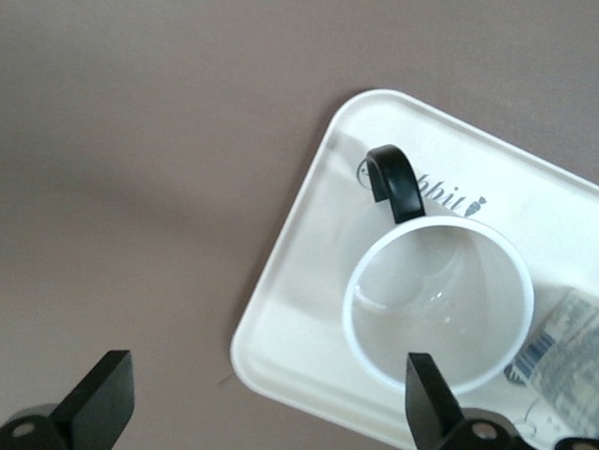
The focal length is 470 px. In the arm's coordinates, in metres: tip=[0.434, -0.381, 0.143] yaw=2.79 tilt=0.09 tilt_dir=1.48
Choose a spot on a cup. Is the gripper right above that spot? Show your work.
Cup: pixel (440, 286)
Spot straight below the gripper: (277, 259)
Gap right in the picture: about 0.109 m
Gap up in the picture: about -0.023 m
Picture right, in the arm's axes = (cos(yaw), sin(yaw)) = (cos(2.79), sin(2.79)) = (-0.939, 0.344)
Picture up, in the arm's axes = (-sin(yaw), cos(yaw)) = (-0.344, -0.939)
Move = gap right * picture right + gap up * picture up = 0.109 * (-0.939, 0.344) + (-0.023) * (-0.344, -0.939) = (-0.094, 0.059) m
New position = tip + move = (0.434, -0.381) + (-0.094, 0.059) = (0.340, -0.322) m
Length of the move = sqrt((-0.094)^2 + 0.059^2) = 0.111 m
Lined up (within 0.02 m)? 0.111 >= 0.02, so no
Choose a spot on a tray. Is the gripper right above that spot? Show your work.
Tray: pixel (585, 238)
Spot straight below the gripper: (277, 259)
Gap right in the picture: about 0.207 m
Gap up in the picture: about 0.008 m
Picture right, in the arm's axes = (cos(yaw), sin(yaw)) = (cos(2.79), sin(2.79)) = (-0.939, 0.344)
Picture up, in the arm's axes = (-sin(yaw), cos(yaw)) = (-0.344, -0.939)
Move = gap right * picture right + gap up * picture up = 0.207 * (-0.939, 0.344) + 0.008 * (-0.344, -0.939) = (-0.197, 0.064) m
New position = tip + move = (0.434, -0.381) + (-0.197, 0.064) = (0.237, -0.317) m
Length of the move = sqrt((-0.197)^2 + 0.064^2) = 0.207 m
Lined up (within 0.02 m)? 0.207 >= 0.02, so no
